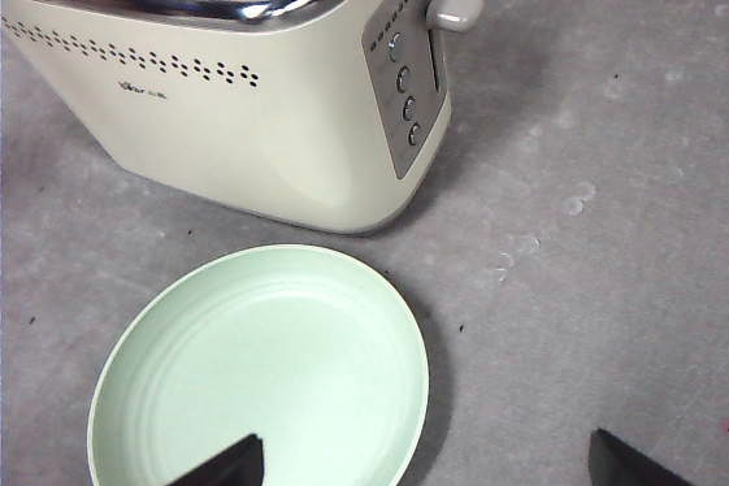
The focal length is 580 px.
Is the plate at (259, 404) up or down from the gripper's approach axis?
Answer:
down
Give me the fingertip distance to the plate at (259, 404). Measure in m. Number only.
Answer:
0.259
